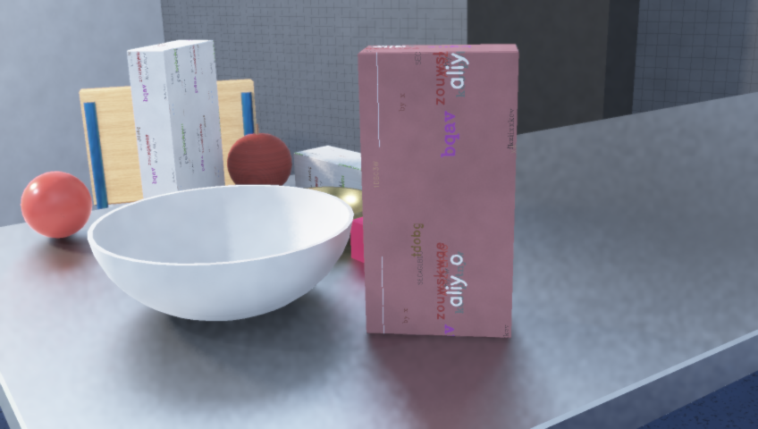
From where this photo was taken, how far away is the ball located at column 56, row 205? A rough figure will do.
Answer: Looks like 676 millimetres.
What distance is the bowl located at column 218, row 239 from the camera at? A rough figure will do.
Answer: Roughly 627 millimetres from the viewpoint.
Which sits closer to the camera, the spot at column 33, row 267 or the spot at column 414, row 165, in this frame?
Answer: Closer: the spot at column 414, row 165
